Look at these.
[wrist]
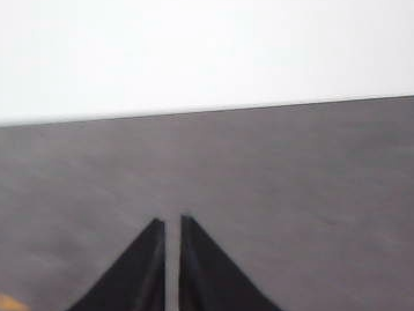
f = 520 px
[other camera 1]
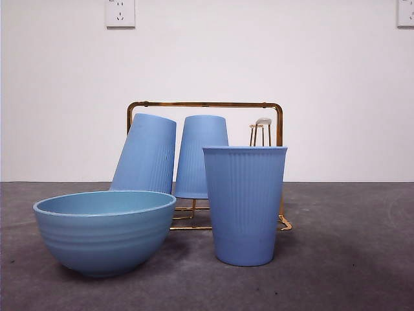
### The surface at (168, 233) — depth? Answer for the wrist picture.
approx. 50.7 cm

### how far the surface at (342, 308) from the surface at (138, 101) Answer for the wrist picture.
approx. 43.9 cm

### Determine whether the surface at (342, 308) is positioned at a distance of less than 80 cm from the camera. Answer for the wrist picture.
yes

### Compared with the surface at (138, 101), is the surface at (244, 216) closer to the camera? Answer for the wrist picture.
yes

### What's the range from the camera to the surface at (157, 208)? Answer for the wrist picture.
approx. 54.5 cm

